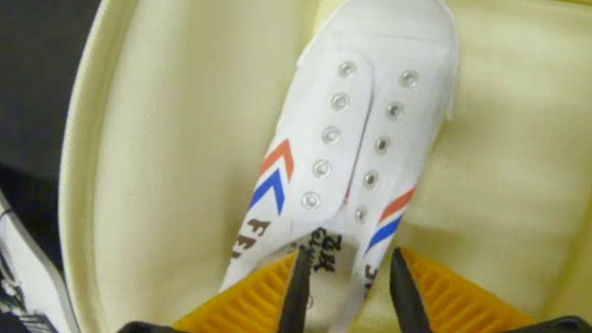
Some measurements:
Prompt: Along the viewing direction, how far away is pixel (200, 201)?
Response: 0.159 m.

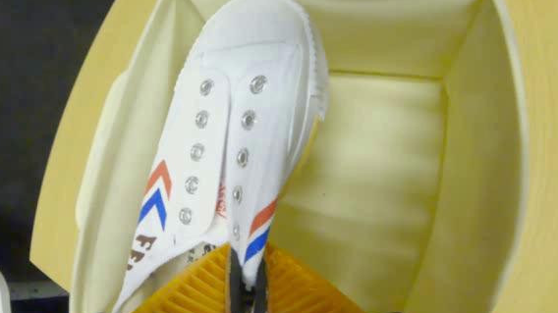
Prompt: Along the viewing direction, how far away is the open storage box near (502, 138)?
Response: 0.120 m.

